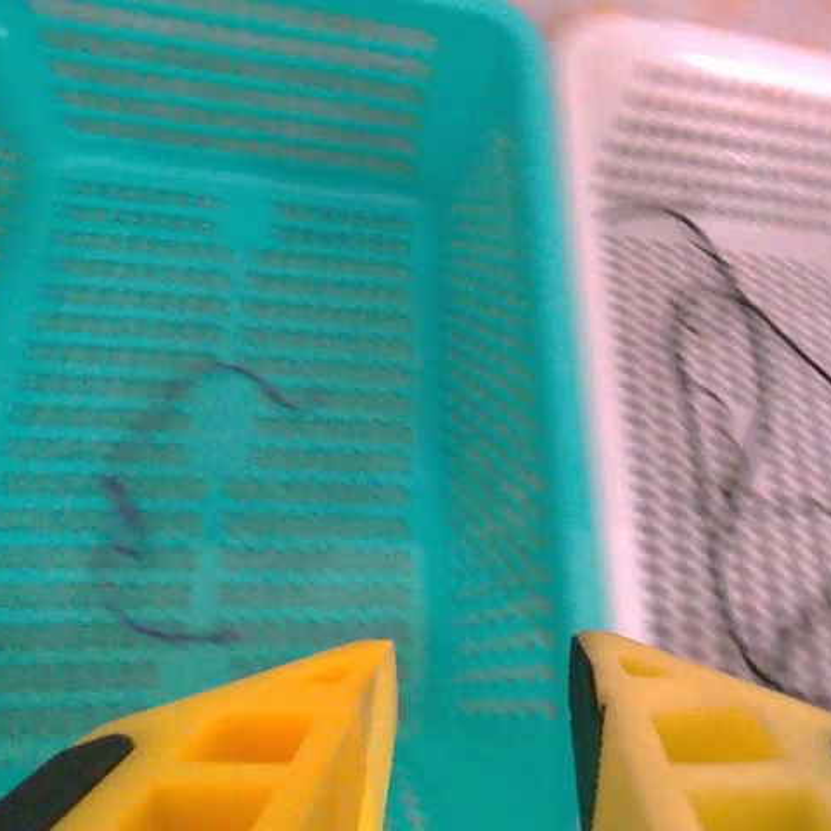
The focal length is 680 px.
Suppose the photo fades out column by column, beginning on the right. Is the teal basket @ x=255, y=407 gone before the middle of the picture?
no
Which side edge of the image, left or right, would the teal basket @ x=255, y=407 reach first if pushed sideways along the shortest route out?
left
